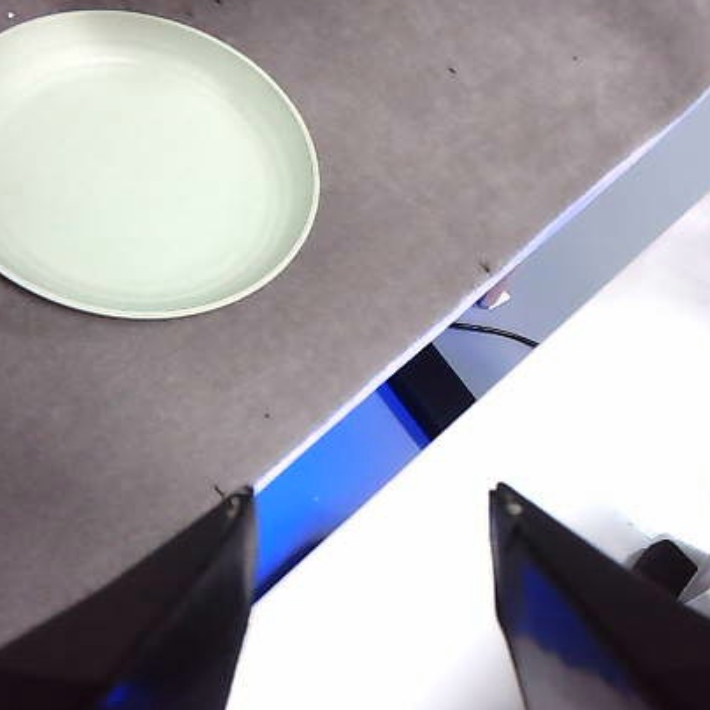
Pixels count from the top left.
- claw alignment to the green plate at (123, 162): 138 millimetres to the left, then 14 millimetres up
- fingers to the green plate forward along the tool axis: 338 millimetres
